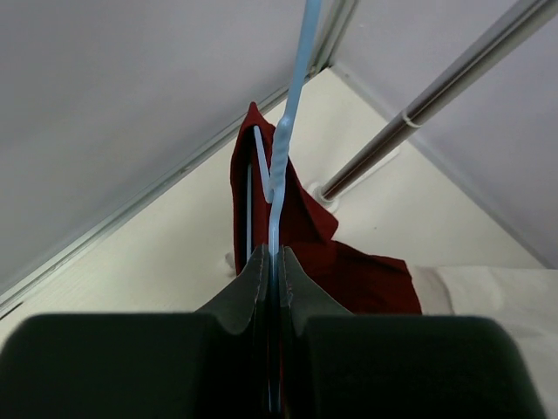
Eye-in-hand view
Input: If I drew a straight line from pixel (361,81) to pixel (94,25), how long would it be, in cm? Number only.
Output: 50.1
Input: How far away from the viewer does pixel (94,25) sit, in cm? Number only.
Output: 26.2
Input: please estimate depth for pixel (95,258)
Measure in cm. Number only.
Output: 45.0
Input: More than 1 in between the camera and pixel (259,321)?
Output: yes
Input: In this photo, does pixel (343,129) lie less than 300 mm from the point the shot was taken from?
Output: no
